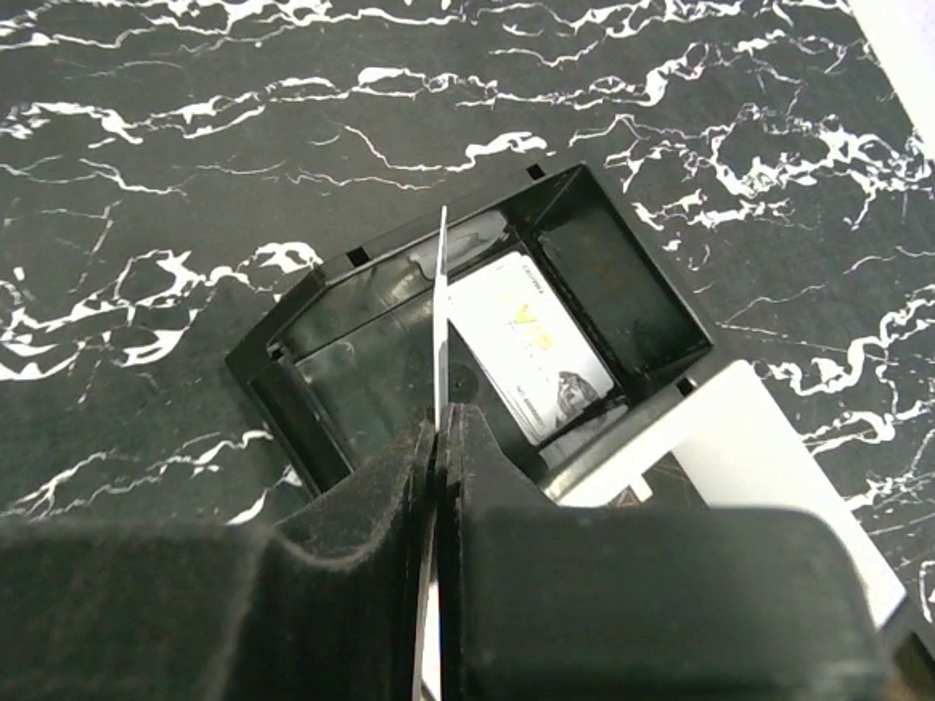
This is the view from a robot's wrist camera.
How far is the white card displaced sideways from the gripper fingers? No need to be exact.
Right: 0.04 m

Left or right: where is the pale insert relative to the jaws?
Right

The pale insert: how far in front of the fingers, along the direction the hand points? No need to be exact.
0.06 m

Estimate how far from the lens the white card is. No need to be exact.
0.33 m

